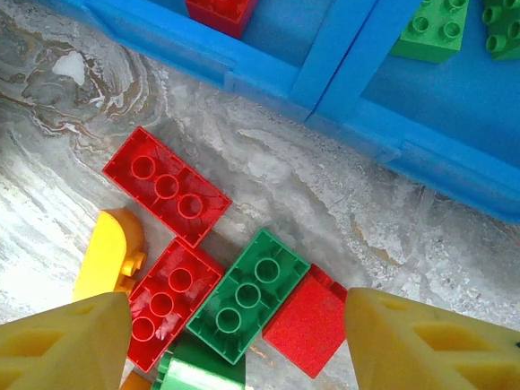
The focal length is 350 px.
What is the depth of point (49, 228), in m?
0.206
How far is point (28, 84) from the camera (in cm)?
21.1
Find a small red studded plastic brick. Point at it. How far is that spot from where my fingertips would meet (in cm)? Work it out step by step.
Where the fingertips would meet: pixel (238, 307), depth ≈ 9.3 cm
Small red studded plastic brick: pixel (306, 331), depth ≈ 16.7 cm
Forward = object depth - fingertip depth = 16.7 - 9.3 = 7.4 cm
Right of the fingertips ≈ 3.3 cm
Down from the fingertips ≈ 3.9 cm
Straight-line distance = √(forward² + right² + down²) = √(7.4² + 3.3² + 3.9²) = 9.0 cm
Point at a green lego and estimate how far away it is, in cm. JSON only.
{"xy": [431, 38], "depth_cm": 18.1}
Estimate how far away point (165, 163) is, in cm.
18.7
